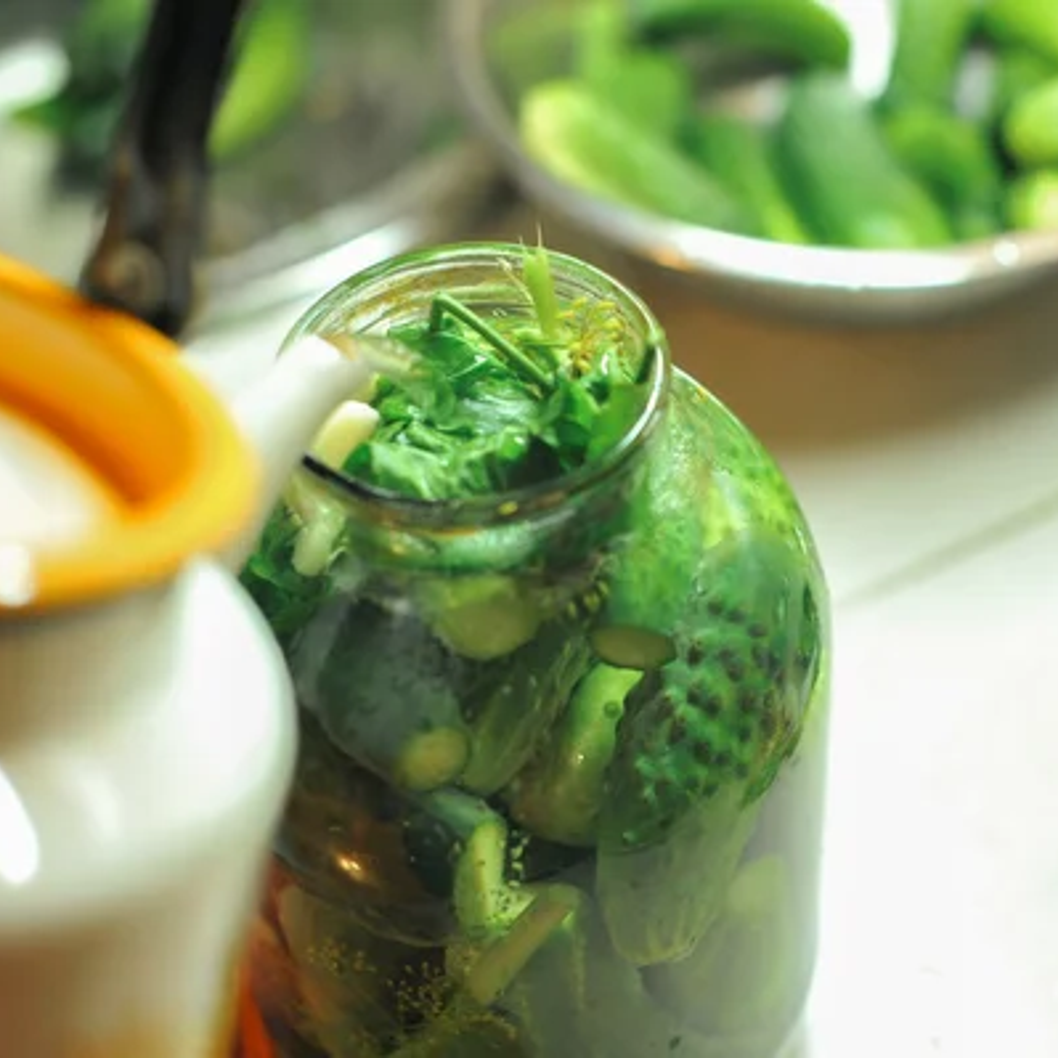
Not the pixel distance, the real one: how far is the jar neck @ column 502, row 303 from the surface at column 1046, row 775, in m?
approx 0.241 meters
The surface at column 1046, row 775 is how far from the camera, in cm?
Maybe 81.4 centimeters.
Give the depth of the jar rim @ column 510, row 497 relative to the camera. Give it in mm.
598 millimeters.
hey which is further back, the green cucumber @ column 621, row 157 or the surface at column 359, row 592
The green cucumber @ column 621, row 157 is further away.
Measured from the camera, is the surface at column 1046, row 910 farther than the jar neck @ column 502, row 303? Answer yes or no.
yes
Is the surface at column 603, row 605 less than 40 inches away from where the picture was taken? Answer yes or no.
yes
